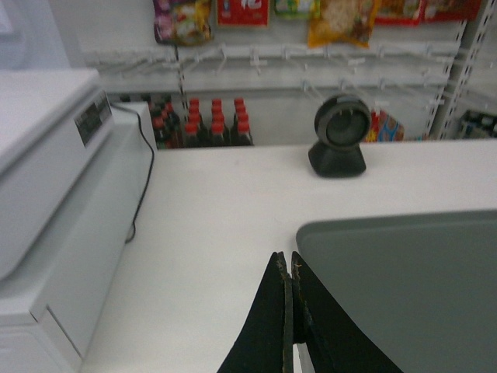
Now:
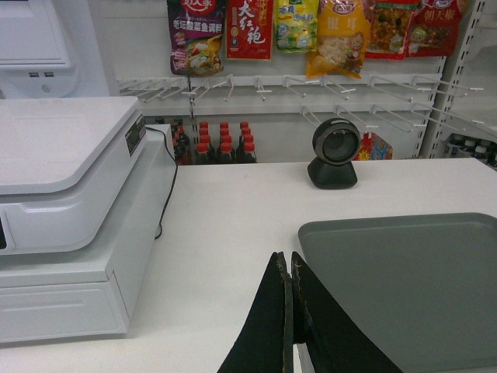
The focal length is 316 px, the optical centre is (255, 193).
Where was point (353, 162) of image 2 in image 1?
[361, 146]
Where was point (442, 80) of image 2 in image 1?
[460, 49]
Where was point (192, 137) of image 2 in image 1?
[183, 116]
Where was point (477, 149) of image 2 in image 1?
[495, 128]
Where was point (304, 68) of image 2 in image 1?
[306, 36]
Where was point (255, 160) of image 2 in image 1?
[250, 142]
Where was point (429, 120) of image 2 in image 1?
[442, 95]
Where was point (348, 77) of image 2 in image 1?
[355, 46]
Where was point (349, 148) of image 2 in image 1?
[357, 130]
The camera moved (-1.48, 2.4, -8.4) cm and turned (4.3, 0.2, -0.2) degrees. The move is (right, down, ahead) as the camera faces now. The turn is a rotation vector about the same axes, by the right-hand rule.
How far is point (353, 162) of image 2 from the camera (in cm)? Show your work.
In image 1: (361, 146)
Lens distortion: small
Without the rotation = (361, 146) rotated by (-4.3, -0.2, 0.2) degrees = (359, 170)
Shift in y = 170 - 162 = 8 px, too small to triangulate
Estimated depth ≈ 72.5 cm
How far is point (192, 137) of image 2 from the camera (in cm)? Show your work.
In image 1: (183, 116)
Lens distortion: small
Without the rotation = (183, 116) rotated by (-4.3, -0.2, 0.2) degrees = (183, 140)
Shift in x = 183 - 192 = -9 px, too small to triangulate
Estimated depth ≈ 112.8 cm
